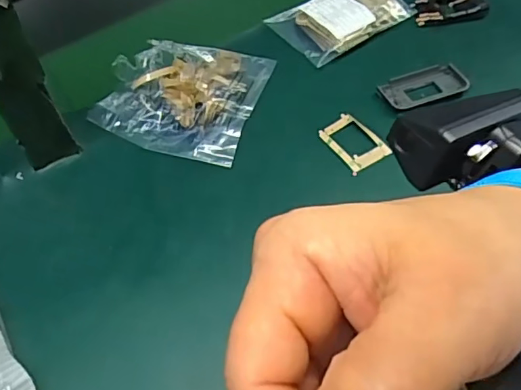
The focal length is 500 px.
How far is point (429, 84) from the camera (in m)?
0.457
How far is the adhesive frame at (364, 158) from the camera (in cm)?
43.1
